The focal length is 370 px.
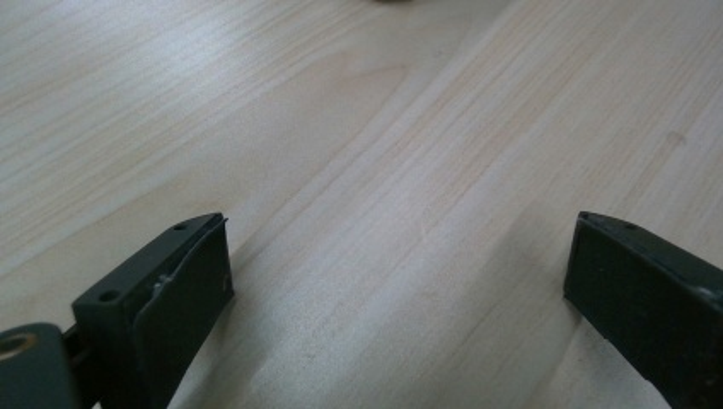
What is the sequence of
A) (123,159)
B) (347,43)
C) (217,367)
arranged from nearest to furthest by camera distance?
(217,367), (123,159), (347,43)

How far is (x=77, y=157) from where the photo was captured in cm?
12.1

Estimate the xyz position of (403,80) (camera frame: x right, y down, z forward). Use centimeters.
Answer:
(1.5, -4.5, 13.5)

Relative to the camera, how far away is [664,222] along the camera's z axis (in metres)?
0.11

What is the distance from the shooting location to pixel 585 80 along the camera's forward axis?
135 mm

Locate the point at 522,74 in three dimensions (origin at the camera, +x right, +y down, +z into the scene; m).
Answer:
(0.060, -0.049, 0.137)

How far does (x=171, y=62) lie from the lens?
0.457 ft

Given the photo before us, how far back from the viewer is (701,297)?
0.192 ft

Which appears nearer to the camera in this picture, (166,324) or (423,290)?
(166,324)

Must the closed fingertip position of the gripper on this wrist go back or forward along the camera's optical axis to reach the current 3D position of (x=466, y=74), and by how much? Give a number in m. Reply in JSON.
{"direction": "forward", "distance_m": 0.023}

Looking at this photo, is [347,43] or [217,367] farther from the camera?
[347,43]

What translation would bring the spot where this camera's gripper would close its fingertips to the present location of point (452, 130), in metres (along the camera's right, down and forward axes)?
(0.021, -0.033, 0.012)

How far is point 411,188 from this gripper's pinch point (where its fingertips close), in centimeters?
1.4

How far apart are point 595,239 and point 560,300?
34 mm

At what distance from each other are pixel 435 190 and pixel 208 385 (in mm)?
82

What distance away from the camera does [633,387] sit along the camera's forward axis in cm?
8.8

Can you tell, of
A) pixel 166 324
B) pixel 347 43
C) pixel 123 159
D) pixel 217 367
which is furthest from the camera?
pixel 347 43

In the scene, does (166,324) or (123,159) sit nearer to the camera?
(166,324)

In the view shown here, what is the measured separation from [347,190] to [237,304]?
0.05 m

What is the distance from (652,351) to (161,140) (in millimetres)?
141

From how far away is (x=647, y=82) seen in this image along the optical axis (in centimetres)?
13.4

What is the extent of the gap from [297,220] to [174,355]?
2.08 inches

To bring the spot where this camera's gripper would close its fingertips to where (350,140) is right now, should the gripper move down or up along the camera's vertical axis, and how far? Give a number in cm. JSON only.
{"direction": "up", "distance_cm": 2.9}

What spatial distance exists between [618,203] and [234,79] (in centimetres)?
13.6

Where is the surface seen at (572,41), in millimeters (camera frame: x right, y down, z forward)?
(82, -64, 144)

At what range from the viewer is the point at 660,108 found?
129mm

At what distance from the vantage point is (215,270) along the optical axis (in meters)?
0.08
